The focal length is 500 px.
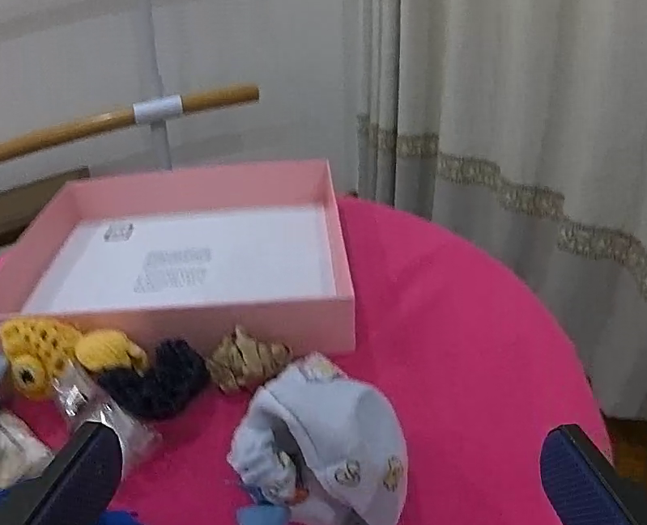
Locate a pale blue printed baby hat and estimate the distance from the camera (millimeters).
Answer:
[326, 461], 176 millimeters

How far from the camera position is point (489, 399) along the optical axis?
0.287 meters

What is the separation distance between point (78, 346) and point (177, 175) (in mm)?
261

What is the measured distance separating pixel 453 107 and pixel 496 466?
3.924 ft

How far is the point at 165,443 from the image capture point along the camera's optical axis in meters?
0.267

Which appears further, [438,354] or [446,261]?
[446,261]

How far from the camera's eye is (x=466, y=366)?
1.027ft

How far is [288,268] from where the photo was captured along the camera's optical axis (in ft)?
1.367

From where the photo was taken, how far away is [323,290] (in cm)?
39.1

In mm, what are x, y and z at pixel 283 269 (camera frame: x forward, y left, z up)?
(417, 34, -6)

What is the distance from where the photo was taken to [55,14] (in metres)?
1.235

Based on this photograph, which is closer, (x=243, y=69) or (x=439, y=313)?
(x=439, y=313)

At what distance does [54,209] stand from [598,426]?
0.515 m

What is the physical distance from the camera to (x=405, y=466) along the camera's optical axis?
195mm

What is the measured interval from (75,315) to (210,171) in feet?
0.804

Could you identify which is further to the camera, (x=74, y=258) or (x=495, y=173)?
(x=495, y=173)

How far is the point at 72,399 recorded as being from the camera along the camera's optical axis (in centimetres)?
26.2

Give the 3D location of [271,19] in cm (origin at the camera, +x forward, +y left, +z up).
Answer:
(158.5, 18.0, 84.6)
